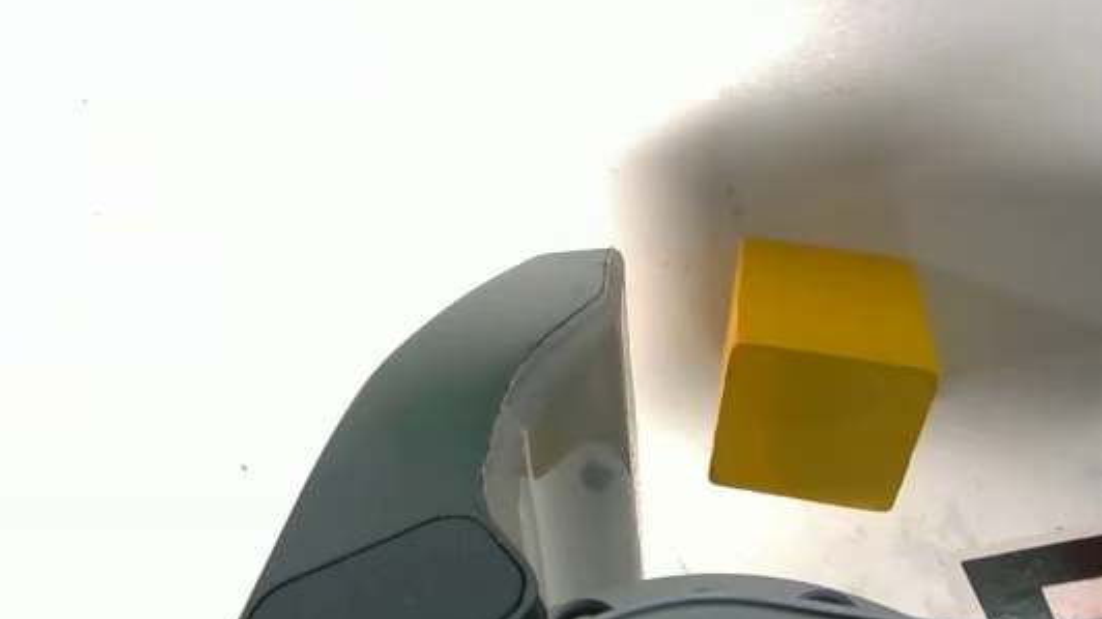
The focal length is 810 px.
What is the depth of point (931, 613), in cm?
25.2
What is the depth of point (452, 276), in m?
0.207
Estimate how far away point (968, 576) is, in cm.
24.0
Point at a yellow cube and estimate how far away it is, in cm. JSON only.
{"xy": [829, 377], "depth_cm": 15.5}
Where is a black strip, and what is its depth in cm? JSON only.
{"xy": [1007, 580], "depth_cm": 23.7}
